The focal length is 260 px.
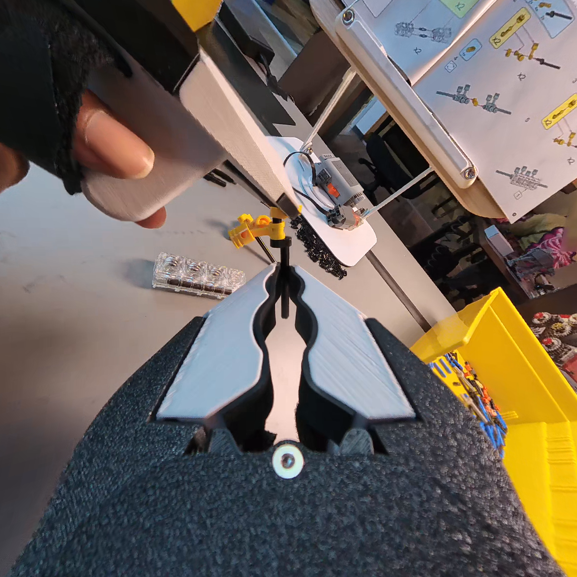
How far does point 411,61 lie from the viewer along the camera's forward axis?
10.11 inches

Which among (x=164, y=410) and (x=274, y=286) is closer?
(x=164, y=410)

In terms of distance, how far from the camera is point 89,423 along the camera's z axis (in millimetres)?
132

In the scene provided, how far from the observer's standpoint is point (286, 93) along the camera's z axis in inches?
21.37

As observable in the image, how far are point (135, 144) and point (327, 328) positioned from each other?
0.08m

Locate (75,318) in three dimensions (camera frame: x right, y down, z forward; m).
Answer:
(-0.121, 0.017, 0.149)

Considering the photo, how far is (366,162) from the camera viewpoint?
197.6 cm

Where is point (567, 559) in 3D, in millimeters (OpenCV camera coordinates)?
(235, 228, 220)

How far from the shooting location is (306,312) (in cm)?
9.9

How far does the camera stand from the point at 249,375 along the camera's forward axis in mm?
74

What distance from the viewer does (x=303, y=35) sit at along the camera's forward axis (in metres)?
3.98

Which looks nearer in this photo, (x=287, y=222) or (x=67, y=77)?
(x=67, y=77)

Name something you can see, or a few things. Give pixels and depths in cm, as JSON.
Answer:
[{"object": "yellow connector", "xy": [276, 230], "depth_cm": 12.5}, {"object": "stand", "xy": [403, 98], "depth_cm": 26.3}, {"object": "grey motor", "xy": [340, 185], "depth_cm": 38.5}, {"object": "upright black axle", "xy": [284, 284], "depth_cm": 13.5}]

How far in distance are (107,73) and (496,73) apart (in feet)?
1.09

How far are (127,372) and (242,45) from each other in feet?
1.99

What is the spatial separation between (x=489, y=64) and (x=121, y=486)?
0.39m

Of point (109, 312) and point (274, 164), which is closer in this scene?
point (274, 164)

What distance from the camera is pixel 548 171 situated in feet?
0.89
